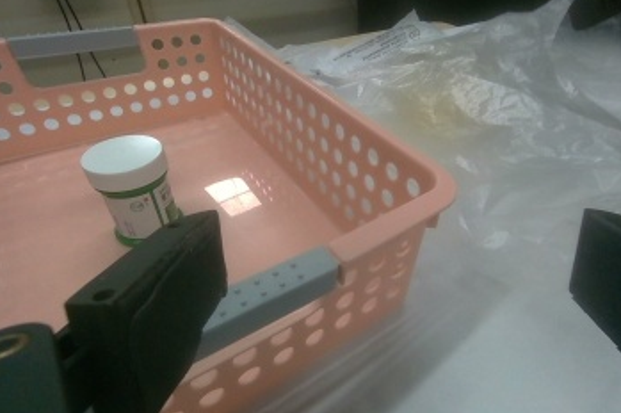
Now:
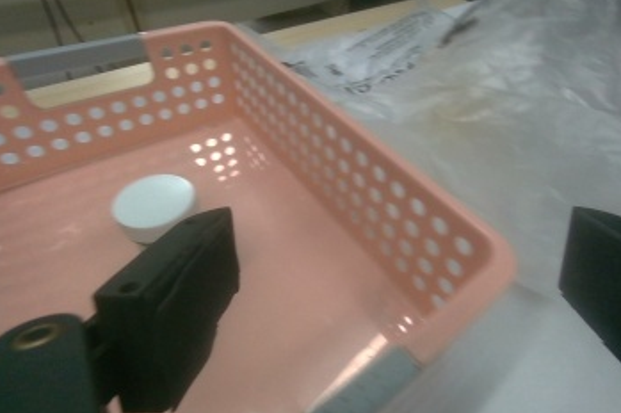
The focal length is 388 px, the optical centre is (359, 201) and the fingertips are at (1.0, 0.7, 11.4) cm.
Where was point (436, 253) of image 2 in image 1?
[391, 202]
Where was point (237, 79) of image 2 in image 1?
[225, 73]
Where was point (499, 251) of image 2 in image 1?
[439, 180]
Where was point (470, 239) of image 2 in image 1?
[418, 177]
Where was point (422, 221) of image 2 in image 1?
[378, 172]
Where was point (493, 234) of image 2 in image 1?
[437, 167]
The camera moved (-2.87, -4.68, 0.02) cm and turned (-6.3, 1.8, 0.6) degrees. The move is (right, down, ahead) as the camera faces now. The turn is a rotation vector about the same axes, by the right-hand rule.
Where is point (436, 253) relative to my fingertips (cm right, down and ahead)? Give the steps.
Same point in image 1: (391, 202)
Lens distortion: small
Without the rotation = (391, 202) rotated by (6.3, -1.8, -0.6) degrees = (379, 159)
Shift in y = 159 - 253 = -94 px
Pixels from centre = 159 - 201 = -42 px
Depth = (focal length * move down - pixels from centre * move ahead) / shift = (388 * (-4.68) - (-42) * 0.02) / (-94) = (-1815.84 - (-0.84)) / (-94) = -1815 / (-94) = 19.3 cm
Right of the camera = (x - centre x) * depth / focal length = (436 - 359) * 19.3 / 388 = 3.8 cm
Down from the camera = (y - centre y) * depth / focal length = (253 - 201) * 19.3 / 388 = 2.6 cm
From the fingertips = (right, down, depth) - fingertips = (3.8, 2.6, 19.3) - (1.0, 0.7, 11.4) = (2.8, 1.9, 7.9) cm
Between the fingers? no
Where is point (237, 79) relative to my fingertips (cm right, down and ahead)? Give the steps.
Same point in image 1: (225, 73)
Lens distortion: small
Without the rotation = (225, 73) rotated by (6.3, -1.8, -0.6) degrees = (203, 23)
Shift in y = 23 - 79 = -56 px
Pixels from centre = 23 - 201 = -178 px
Depth = (focal length * move down - pixels from centre * move ahead) / shift = (388 * (-4.68) - (-178) * 0.02) / (-56) = (-1815.84 - (-3.56)) / (-56) = -1812.28 / (-56) = 32.4 cm
Right of the camera = (x - centre x) * depth / focal length = (237 - 359) * 32.4 / 388 = -10.2 cm
Down from the camera = (y - centre y) * depth / focal length = (79 - 201) * 32.4 / 388 = -10.2 cm
From the fingertips = (right, down, depth) - fingertips = (-10.2, -10.2, 32.4) - (1.0, 0.7, 11.4) = (-11.2, -10.9, 21.0) cm
Between the fingers? no
